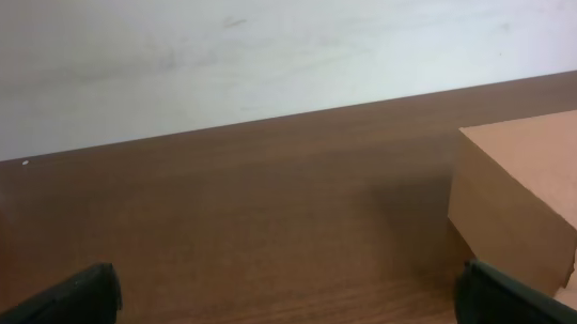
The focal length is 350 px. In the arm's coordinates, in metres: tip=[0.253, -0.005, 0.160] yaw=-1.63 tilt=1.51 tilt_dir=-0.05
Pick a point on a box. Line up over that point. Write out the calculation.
Box: pixel (542, 203)
Going straight down, the gripper lands: below the picture
Error right in the picture ≈ 0.145 m
Error up in the picture ≈ 0.103 m
Picture right, in the arm's axes = (cos(yaw), sin(yaw)) = (cos(-1.63), sin(-1.63)) = (-0.059, -0.998)
Picture up, in the arm's axes = (-sin(yaw), cos(yaw)) = (0.998, -0.059)
Move = error right × picture right + error up × picture up = 0.145 × (-0.059, -0.998) + 0.103 × (0.998, -0.059) = (0.094, -0.151) m
New position = tip + move = (0.253, -0.005) + (0.094, -0.151) = (0.347, -0.156) m
Length of the move = √(0.094² + (-0.151)²) = 0.178 m
Lined up before moving (within 0.02 m)? 0.178 ≥ 0.02, so no
